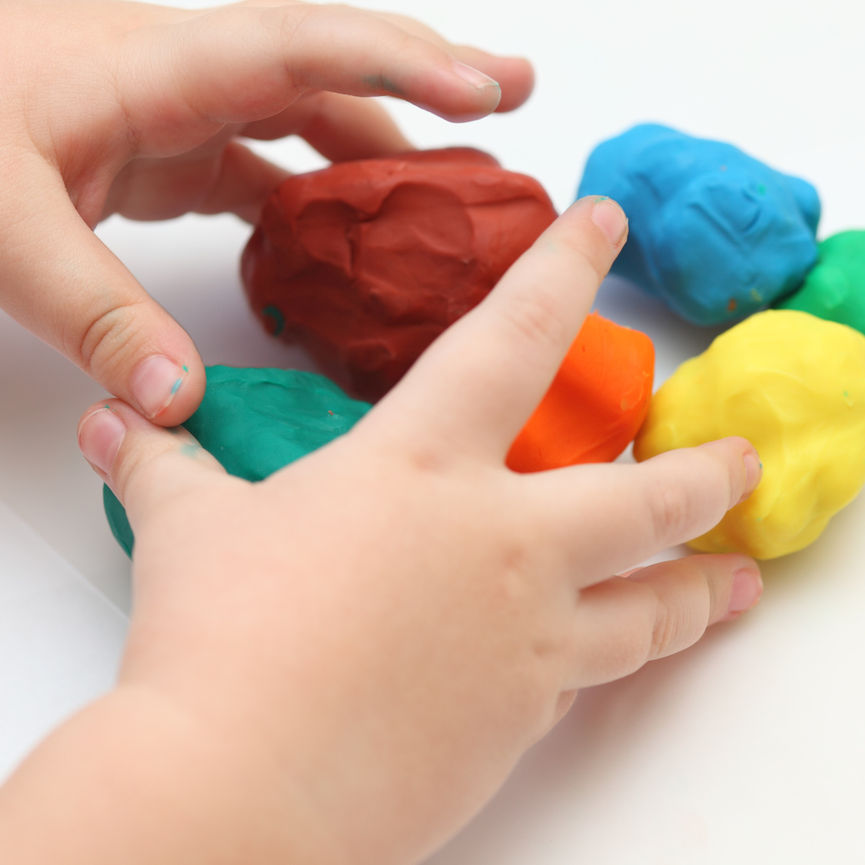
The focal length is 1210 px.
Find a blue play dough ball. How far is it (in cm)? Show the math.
Pixel: (706, 222)
Endpoints: (590, 154), (803, 280)
Span in the image = √((803 - 590)² + (280 - 154)²) = 247 px
Physical span ≈ 5.4 cm
Distance = focal length × physical span / span in the image = 1210 × 5.4 / 247 = 26.5 cm
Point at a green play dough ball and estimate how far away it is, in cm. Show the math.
Pixel: (259, 424)
Endpoints: (103, 501), (337, 387)
Span in the image = √((337 - 103)² + (501 - 387)²) = 260 px
Physical span ≈ 4.6 cm
Distance = focal length × physical span / span in the image = 1210 × 4.6 / 260 = 21.4 cm
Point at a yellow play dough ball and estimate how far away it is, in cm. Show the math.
Pixel: (784, 421)
Endpoints: (714, 551), (833, 322)
Span in the image = √((833 - 714)² + (551 - 322)²) = 258 px
Physical span ≈ 4.9 cm
Distance = focal length × physical span / span in the image = 1210 × 4.9 / 258 = 23.0 cm
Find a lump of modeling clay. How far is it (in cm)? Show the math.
Pixel: (387, 254)
Endpoints: (260, 314), (543, 187)
Span in the image = √((543 - 260)² + (314 - 187)²) = 310 px
Physical span ≈ 6.4 cm
Distance = focal length × physical span / span in the image = 1210 × 6.4 / 310 = 25.0 cm
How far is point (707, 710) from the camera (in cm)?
22.5
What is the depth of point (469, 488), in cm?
18.0
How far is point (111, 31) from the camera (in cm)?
23.3
